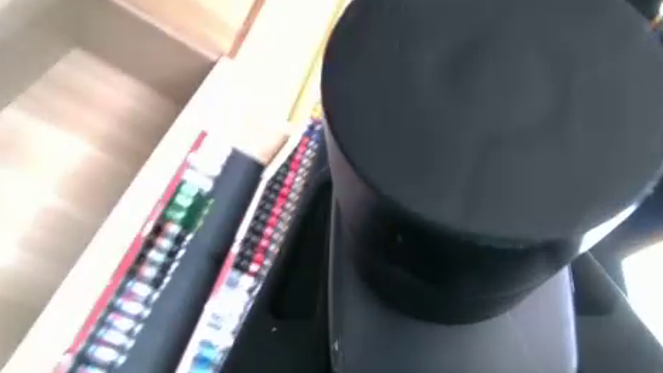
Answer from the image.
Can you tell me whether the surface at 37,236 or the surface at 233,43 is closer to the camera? surface at 37,236
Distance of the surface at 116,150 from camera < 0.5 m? Nope
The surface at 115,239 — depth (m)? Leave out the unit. 0.549
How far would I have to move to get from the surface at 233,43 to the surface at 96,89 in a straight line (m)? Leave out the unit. 0.241
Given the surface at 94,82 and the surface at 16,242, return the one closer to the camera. surface at 16,242
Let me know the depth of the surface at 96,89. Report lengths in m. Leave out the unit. 0.803
